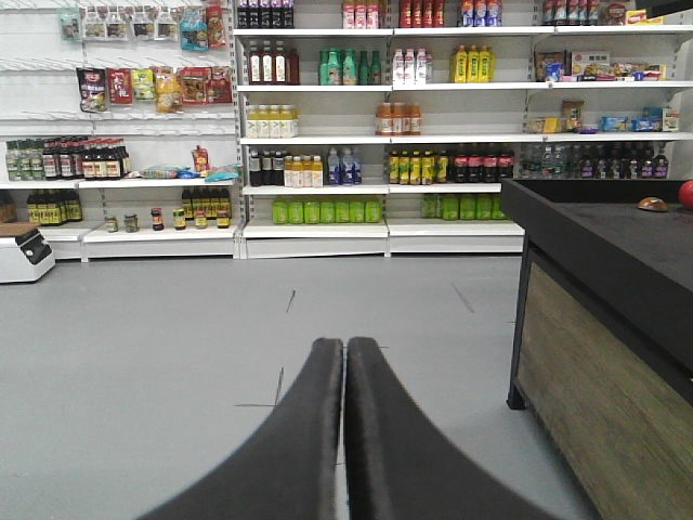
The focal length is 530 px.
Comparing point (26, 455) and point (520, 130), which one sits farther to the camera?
point (520, 130)

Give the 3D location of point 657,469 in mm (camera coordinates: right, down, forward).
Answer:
(557, 401, 958)

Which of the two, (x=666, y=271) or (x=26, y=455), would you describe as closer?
(x=666, y=271)

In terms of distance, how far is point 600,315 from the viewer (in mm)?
1148

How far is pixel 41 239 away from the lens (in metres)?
3.02

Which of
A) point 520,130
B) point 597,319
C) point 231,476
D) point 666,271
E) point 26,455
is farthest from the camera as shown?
point 520,130

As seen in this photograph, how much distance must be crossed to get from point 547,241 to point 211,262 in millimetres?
2251

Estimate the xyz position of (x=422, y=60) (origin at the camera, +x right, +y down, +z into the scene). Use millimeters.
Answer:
(451, -1047, 3062)

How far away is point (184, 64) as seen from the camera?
129.17 inches

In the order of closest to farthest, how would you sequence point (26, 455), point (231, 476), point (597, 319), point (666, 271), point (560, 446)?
point (231, 476), point (666, 271), point (597, 319), point (560, 446), point (26, 455)

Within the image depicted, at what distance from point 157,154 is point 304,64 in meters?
1.10

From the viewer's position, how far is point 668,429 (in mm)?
930

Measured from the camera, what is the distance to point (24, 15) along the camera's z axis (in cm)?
314.9

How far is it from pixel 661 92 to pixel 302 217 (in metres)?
2.36

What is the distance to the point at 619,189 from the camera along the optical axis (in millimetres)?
1608

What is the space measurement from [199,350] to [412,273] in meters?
1.29

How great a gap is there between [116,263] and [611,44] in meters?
3.21

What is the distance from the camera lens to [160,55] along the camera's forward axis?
3259 millimetres

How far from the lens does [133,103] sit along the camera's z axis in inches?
130.39

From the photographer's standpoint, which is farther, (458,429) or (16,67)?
(16,67)

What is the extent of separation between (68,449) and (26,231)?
1.76 metres

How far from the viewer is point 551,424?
4.656 ft

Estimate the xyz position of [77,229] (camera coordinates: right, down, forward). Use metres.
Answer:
(-1.629, -0.090, 3.312)
